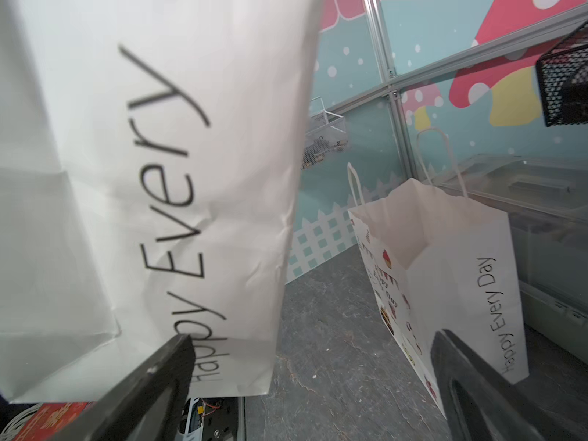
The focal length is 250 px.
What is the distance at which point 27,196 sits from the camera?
0.07 metres

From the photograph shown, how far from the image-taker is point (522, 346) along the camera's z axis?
0.33 metres

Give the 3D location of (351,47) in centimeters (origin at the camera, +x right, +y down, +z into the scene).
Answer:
(18.0, -49.7, 73.2)

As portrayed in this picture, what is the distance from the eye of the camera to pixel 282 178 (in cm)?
7.1

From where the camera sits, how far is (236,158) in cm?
6.6

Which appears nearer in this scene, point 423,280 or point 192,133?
point 192,133

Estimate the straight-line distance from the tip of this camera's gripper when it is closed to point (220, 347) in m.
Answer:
0.04

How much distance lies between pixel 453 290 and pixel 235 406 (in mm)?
488

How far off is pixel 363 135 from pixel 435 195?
0.48m

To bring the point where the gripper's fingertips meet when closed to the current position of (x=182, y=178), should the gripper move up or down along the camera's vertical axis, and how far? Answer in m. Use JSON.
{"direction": "up", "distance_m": 0.059}

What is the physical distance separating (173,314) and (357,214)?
15.18 inches

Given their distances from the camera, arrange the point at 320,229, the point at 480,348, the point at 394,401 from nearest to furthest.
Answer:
the point at 480,348
the point at 394,401
the point at 320,229

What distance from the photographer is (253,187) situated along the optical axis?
71 mm

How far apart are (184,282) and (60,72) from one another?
0.06 meters

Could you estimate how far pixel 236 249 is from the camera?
0.08 m

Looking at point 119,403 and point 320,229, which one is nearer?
point 119,403

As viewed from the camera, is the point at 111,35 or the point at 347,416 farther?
the point at 347,416

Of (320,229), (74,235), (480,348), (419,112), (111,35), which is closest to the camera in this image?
(111,35)

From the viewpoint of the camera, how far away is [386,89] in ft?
2.51

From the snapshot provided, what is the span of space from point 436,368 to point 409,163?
0.88m

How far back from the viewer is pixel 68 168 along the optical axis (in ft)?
0.23

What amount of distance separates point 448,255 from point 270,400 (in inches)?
17.68

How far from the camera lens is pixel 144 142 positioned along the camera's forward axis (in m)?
0.06

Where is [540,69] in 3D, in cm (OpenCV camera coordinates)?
(29.4, -16.8, 26.7)

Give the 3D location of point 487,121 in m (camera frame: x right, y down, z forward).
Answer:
(0.453, -0.216, 0.537)

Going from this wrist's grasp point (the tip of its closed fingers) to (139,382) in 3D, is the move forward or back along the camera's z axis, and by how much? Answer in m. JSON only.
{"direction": "back", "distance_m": 0.023}

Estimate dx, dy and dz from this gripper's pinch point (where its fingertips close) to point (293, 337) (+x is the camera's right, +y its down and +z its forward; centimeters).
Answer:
(-0.8, 22.7, 53.9)
